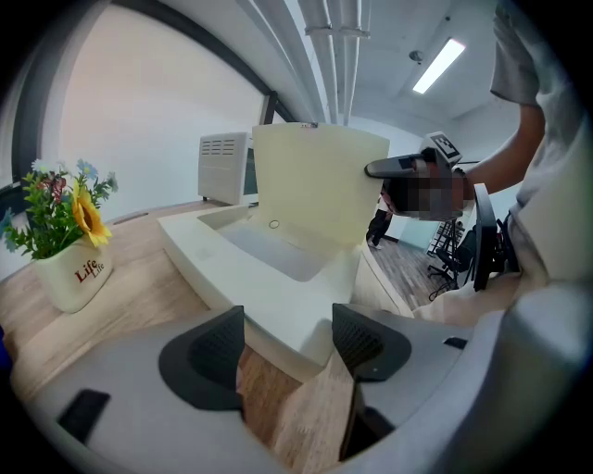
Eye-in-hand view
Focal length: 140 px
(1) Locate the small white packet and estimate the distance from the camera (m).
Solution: no small white packet in this image
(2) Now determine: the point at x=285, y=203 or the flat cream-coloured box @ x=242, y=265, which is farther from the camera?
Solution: the point at x=285, y=203
